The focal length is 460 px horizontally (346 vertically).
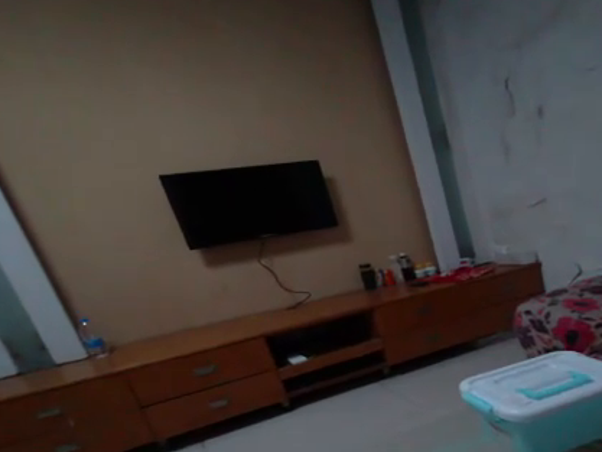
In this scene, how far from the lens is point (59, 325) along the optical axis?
2124 millimetres

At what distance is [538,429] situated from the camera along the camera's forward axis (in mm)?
543

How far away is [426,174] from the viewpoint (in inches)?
106.94

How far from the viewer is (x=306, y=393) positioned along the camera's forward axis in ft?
6.439

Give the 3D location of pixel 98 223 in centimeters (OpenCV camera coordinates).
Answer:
(-84.7, 1.1, 223.1)

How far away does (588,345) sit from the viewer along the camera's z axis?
3.475 ft

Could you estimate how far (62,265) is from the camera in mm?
2189

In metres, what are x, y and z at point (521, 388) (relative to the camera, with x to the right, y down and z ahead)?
(0.337, 0.325, 0.612)

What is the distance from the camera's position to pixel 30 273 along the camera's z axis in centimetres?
208.8

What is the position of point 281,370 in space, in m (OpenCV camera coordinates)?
(-0.091, 0.831, 1.933)

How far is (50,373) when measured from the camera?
6.953ft

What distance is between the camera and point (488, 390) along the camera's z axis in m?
0.633
